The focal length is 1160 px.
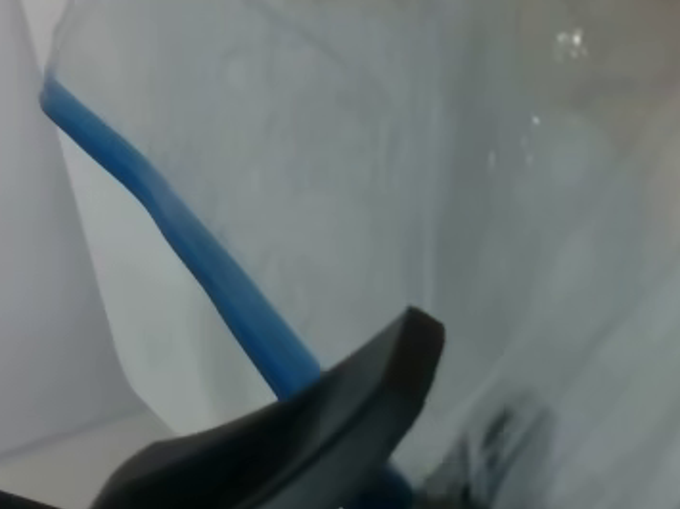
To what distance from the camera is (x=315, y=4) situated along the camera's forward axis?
0.377m

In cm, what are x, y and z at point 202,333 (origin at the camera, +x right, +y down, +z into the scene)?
(-7.1, 4.1, 61.1)

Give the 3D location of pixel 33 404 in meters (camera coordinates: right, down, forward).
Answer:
(-0.226, 0.112, 0.893)

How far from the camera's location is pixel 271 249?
1.553 ft

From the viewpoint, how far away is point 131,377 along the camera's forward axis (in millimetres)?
786

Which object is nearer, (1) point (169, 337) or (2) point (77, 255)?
(1) point (169, 337)

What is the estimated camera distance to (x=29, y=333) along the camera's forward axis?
2.844ft

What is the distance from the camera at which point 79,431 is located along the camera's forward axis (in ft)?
3.021

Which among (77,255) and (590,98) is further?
(77,255)

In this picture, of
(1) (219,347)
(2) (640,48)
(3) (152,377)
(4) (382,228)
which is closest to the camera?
(2) (640,48)

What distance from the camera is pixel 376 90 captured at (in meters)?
0.355

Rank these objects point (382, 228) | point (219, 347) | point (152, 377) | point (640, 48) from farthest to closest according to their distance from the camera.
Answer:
point (152, 377) > point (219, 347) > point (382, 228) > point (640, 48)

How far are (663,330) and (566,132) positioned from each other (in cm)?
5.3

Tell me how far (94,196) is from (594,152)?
0.489m

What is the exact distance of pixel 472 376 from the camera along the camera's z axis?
13.93 inches

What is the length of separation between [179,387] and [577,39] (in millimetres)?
464

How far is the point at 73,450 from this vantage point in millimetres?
935

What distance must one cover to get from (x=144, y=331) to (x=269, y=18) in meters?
0.343

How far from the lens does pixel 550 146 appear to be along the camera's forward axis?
0.287 meters

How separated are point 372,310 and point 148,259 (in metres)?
0.274

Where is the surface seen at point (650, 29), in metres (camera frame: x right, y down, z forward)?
(0.065, -0.047, 0.243)

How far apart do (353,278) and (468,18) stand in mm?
134

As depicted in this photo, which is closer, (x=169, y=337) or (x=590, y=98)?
(x=590, y=98)
